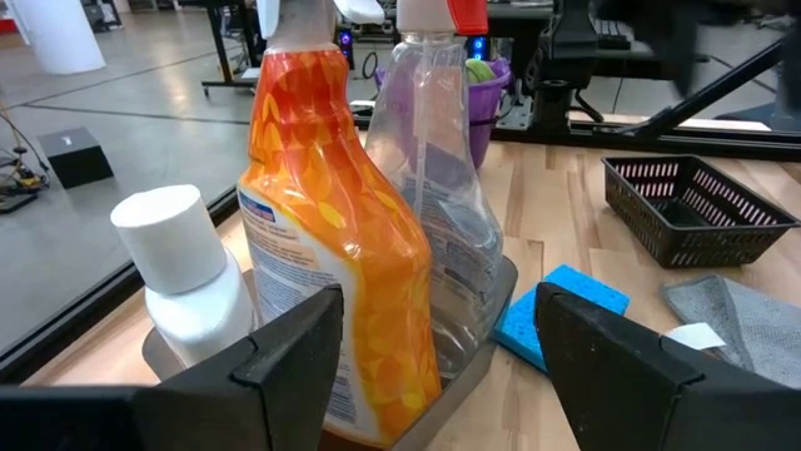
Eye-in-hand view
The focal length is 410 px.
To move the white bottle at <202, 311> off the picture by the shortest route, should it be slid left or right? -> left
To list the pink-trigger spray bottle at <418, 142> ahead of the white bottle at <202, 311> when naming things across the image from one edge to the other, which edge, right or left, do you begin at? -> right
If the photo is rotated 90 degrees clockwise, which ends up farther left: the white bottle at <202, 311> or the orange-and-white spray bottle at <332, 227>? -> the white bottle
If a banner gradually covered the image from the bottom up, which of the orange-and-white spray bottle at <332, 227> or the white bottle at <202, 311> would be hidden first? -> the white bottle
